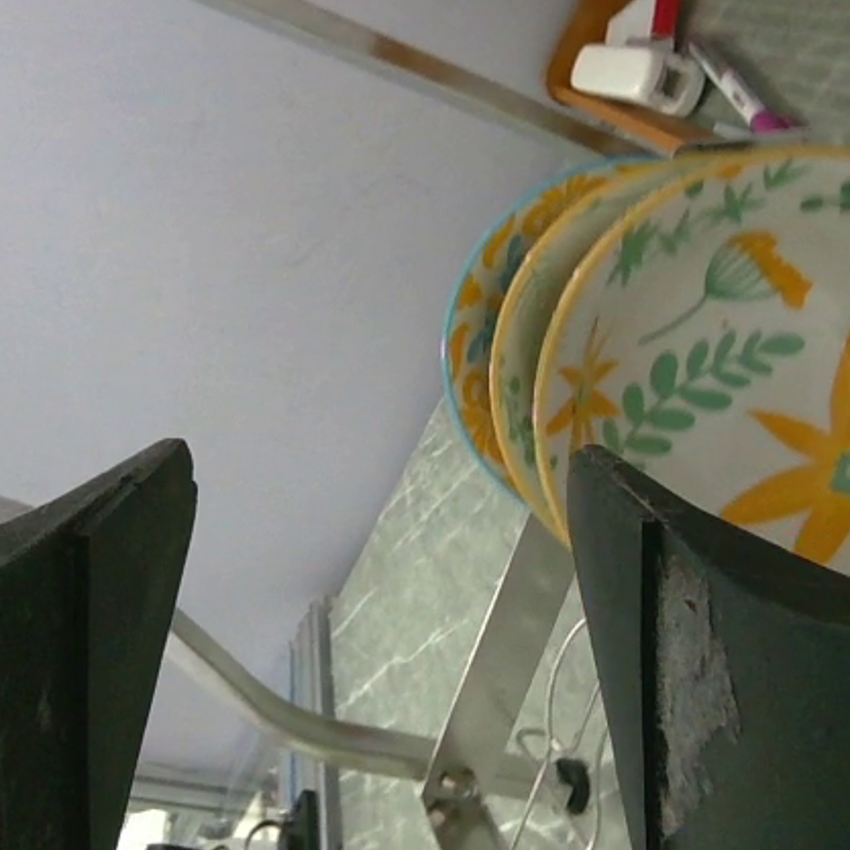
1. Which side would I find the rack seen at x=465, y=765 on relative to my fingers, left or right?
right
